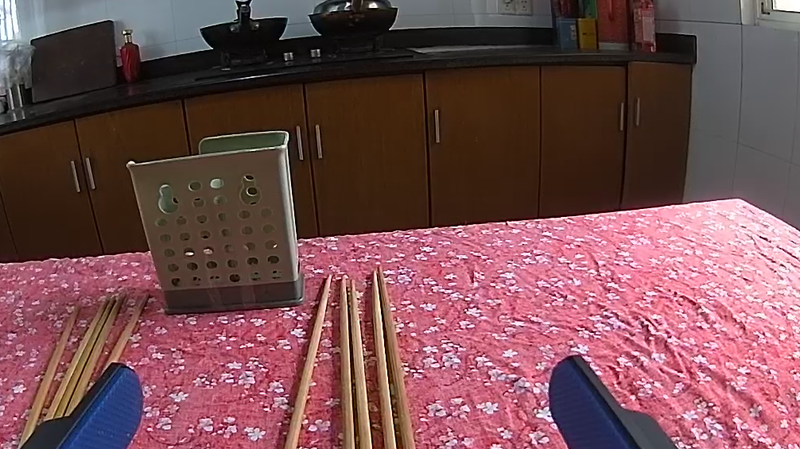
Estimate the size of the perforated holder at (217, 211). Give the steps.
Physical span ~ 15.4 cm
Opposite edges: (206, 138), (224, 310)
Span in the image = sqrt((224 - 206)**2 + (310 - 138)**2) = 173 px
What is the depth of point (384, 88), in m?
1.474
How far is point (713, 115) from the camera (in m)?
1.488
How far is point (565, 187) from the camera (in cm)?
166.0
